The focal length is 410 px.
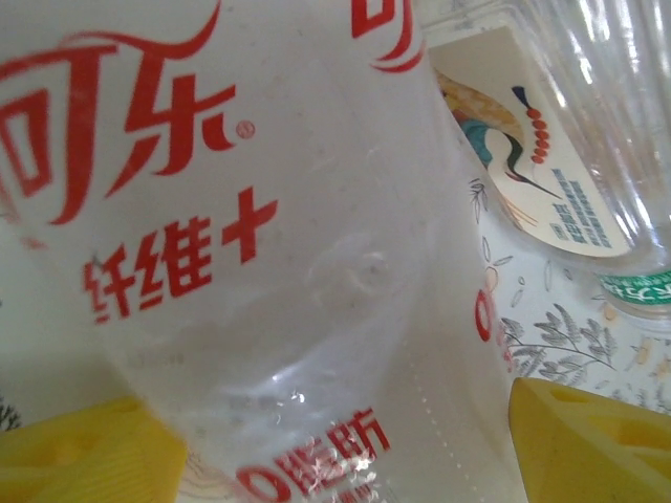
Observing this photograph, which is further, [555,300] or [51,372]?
[555,300]

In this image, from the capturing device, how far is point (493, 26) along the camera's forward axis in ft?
0.265

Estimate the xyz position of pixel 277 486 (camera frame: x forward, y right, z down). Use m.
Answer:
(0.077, -0.012, 0.044)

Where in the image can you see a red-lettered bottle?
(262, 262)

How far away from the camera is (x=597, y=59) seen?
8.6cm

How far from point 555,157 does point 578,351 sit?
0.396 feet

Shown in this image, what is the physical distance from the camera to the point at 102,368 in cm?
8.9

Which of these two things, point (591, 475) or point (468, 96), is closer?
point (591, 475)

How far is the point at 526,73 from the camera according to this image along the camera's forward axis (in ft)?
0.283

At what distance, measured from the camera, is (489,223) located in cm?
14.2

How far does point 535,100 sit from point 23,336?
0.119 metres

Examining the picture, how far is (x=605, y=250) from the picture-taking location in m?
0.117

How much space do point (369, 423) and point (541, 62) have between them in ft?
0.273

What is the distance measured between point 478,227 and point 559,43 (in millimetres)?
66

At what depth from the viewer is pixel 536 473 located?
80 mm

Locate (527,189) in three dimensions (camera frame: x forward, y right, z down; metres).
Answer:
(0.115, 0.054, -0.018)

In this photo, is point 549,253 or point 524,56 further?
point 549,253

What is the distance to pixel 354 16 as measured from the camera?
61 mm
